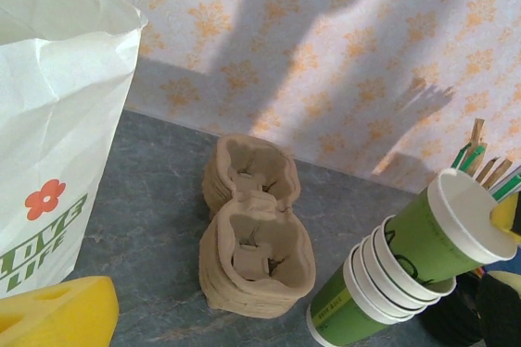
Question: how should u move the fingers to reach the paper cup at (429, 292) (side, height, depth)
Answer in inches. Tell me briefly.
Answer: 4.7 inches right, 7.0 inches down and 6.7 inches forward, gripper frame.

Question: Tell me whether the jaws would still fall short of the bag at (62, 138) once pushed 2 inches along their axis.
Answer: yes

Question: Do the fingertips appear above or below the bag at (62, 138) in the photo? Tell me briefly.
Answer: In the photo, the fingertips are below the bag at (62, 138).

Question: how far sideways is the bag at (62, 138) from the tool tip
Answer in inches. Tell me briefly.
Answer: I'd say 4.7 inches left.

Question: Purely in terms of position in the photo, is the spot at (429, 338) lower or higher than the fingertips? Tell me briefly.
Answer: In the photo, the spot at (429, 338) appears lower than the fingertips.

